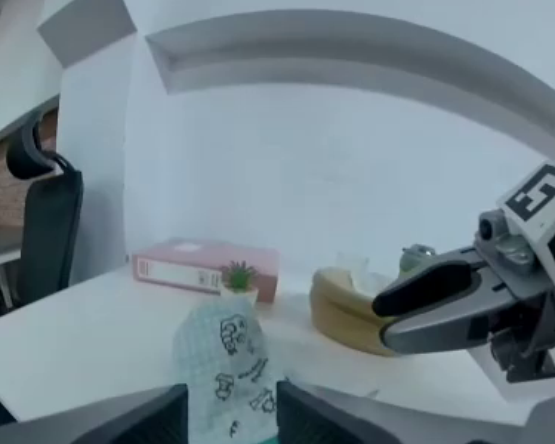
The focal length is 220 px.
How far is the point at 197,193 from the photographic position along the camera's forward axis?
759 millimetres

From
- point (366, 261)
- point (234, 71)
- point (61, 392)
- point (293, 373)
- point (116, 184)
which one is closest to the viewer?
point (61, 392)

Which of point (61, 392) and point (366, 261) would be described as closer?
point (61, 392)

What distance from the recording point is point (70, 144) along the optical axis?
0.615 meters

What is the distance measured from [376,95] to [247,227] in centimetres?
58.4

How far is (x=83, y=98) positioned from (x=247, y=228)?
2.500 feet

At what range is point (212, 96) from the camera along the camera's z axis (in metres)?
0.730

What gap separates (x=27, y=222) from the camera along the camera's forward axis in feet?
1.683

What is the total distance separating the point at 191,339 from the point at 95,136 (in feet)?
2.527

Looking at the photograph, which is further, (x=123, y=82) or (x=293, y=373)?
(x=123, y=82)

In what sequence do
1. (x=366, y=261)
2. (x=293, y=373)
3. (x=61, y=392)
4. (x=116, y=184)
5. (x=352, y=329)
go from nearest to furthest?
(x=61, y=392), (x=293, y=373), (x=352, y=329), (x=366, y=261), (x=116, y=184)

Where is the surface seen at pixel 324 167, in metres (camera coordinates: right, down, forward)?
(0.145, -0.166, 0.706)

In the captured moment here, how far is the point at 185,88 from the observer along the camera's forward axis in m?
0.737

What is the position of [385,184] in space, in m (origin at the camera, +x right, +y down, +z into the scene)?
(0.329, -0.122, 0.687)

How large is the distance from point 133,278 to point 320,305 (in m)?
0.408

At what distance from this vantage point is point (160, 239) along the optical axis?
30.10 inches

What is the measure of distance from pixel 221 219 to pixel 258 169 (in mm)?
208

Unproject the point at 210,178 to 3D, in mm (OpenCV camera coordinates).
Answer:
(-221, -155, 751)

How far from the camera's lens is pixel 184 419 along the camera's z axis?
0.234ft

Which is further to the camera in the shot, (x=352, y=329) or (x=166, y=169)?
(x=166, y=169)

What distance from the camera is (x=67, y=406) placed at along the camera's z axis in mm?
103

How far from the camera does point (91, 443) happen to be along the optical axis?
29mm

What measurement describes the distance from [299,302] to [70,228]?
1.872 feet
